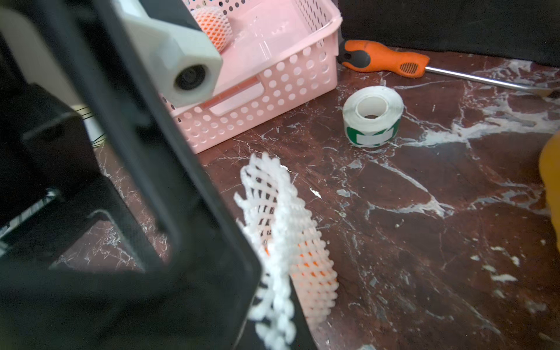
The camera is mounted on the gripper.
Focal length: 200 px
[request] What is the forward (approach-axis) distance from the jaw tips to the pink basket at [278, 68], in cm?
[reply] Estimated 16 centimeters.
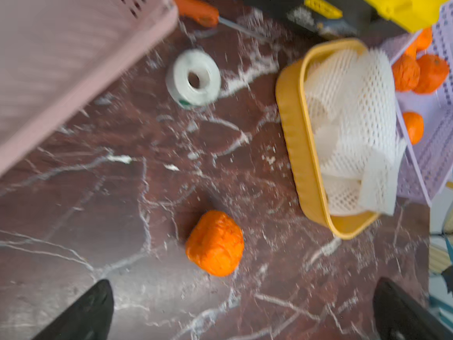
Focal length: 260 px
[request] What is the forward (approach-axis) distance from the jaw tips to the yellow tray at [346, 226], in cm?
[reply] Estimated 22 centimeters.
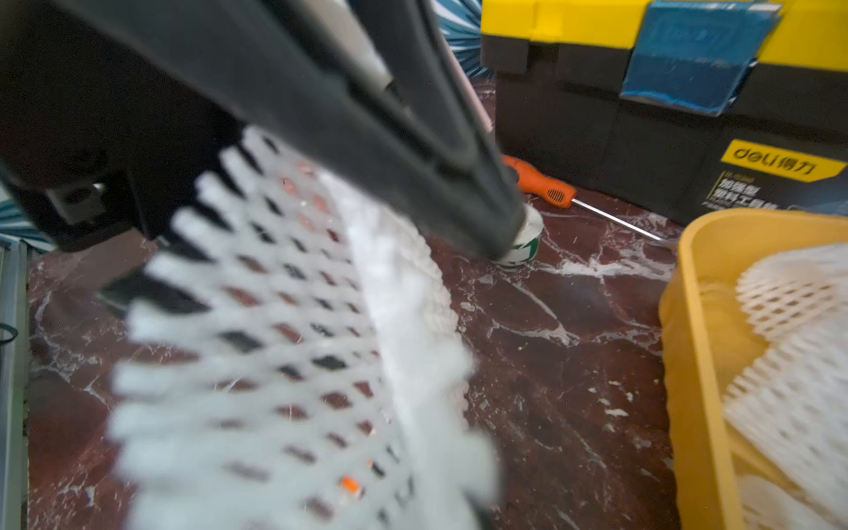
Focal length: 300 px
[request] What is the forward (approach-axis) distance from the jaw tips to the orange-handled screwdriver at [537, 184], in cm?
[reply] Estimated 25 centimeters.
